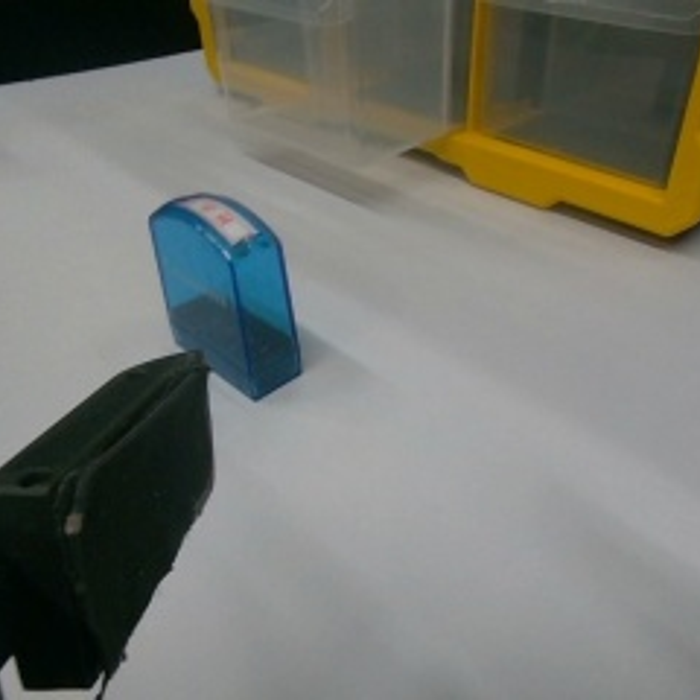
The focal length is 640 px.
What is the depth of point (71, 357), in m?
0.231
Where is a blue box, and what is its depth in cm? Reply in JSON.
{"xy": [226, 296], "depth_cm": 19.3}
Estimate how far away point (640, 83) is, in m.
0.279
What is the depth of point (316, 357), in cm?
23.2
